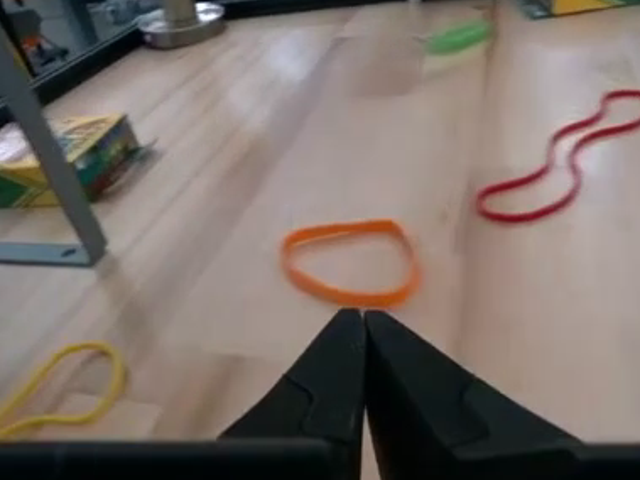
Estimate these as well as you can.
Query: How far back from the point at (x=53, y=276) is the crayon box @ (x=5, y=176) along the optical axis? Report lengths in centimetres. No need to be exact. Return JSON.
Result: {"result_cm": 6}
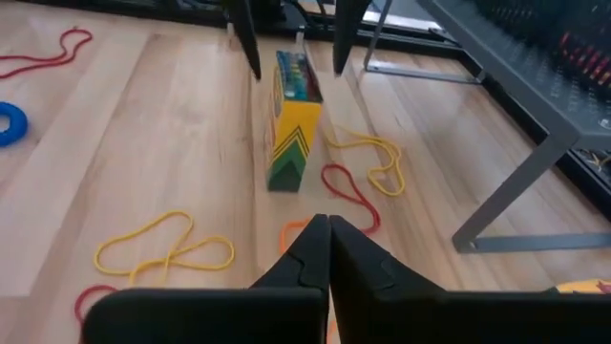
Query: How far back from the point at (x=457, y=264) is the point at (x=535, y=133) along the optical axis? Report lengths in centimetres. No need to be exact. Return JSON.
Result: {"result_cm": 16}
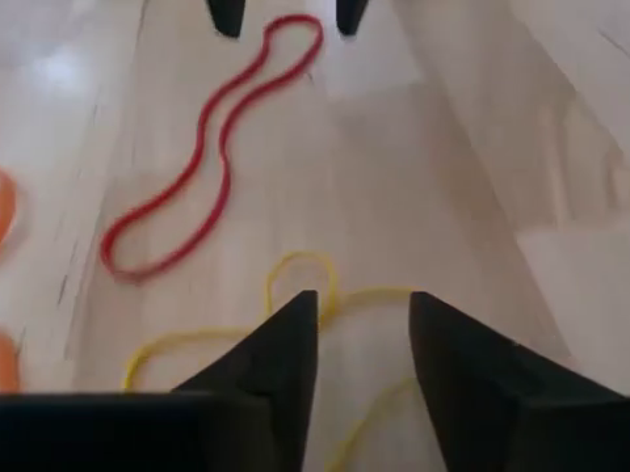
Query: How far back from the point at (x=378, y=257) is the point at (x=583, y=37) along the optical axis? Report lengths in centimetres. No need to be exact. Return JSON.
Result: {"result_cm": 4}
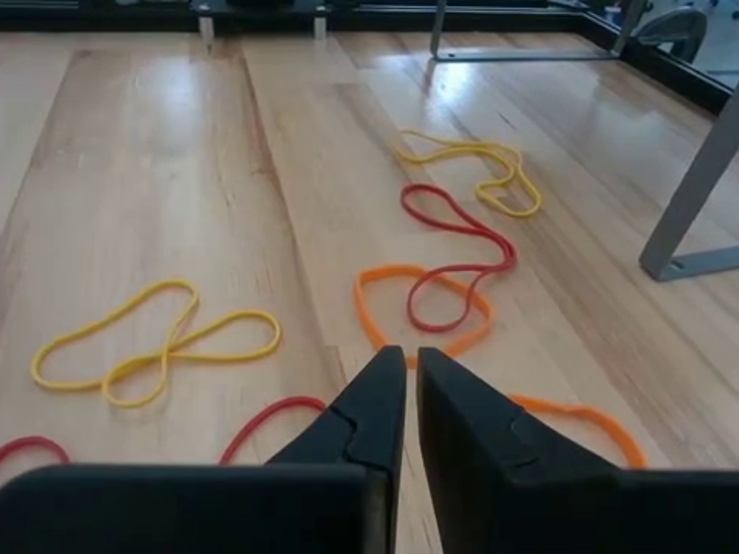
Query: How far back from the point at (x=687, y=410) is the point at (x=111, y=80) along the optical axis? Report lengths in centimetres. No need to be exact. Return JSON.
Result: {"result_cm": 18}
